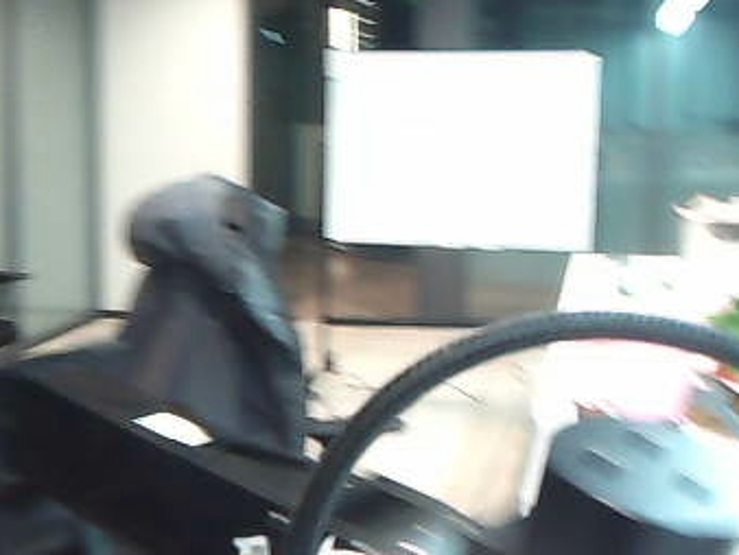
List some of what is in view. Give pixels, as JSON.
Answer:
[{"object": "curved black cable", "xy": [543, 331]}]

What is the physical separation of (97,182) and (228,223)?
11.924ft

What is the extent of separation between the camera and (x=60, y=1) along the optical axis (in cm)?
455.2

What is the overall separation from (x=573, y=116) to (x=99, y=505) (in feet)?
8.395

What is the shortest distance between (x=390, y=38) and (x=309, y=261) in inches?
45.11

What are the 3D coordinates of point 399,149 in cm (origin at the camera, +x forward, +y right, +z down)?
(287.9, 8.6, -37.3)

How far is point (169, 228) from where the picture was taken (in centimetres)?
148.6

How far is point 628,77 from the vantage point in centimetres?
424.2

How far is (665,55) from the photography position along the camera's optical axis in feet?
13.683

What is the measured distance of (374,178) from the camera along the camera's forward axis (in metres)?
2.900

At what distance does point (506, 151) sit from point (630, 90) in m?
1.645

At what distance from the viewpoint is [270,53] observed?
483.0cm

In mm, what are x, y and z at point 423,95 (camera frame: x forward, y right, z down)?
(2845, 156, -529)

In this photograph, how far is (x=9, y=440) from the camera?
0.454m

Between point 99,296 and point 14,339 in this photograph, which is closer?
point 14,339

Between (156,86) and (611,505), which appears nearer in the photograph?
(611,505)

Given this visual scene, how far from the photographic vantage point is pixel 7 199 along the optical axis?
424.5 cm

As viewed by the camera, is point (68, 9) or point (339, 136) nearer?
point (339, 136)
